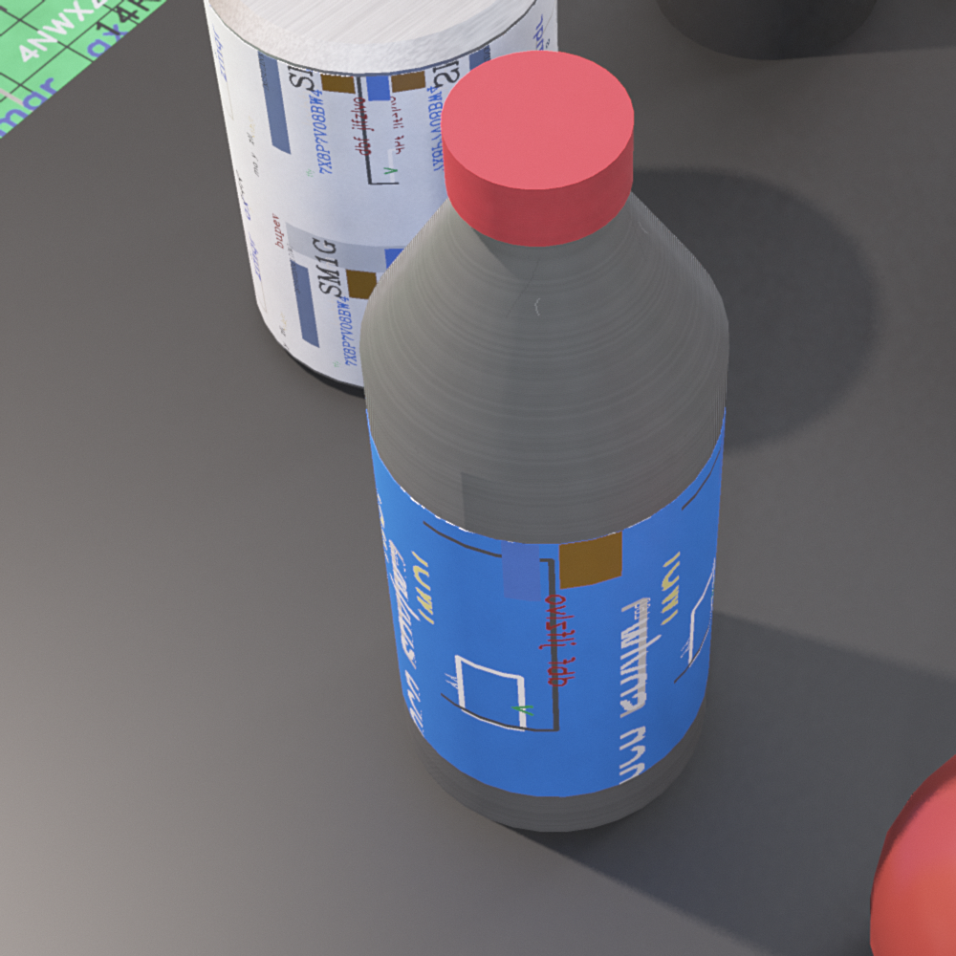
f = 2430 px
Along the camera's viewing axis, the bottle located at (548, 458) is four hundred millimetres out.
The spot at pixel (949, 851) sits four hundred twenty-seven millimetres from the camera.
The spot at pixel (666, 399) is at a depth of four hundred three millimetres.
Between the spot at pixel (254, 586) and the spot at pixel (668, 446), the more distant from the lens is the spot at pixel (254, 586).
